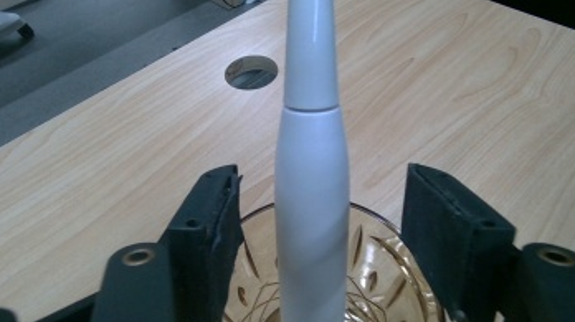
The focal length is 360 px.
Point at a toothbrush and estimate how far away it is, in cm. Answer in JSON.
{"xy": [311, 169], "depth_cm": 8.1}
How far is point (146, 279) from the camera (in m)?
0.060
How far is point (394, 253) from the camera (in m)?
0.114
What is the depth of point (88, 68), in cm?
131.4
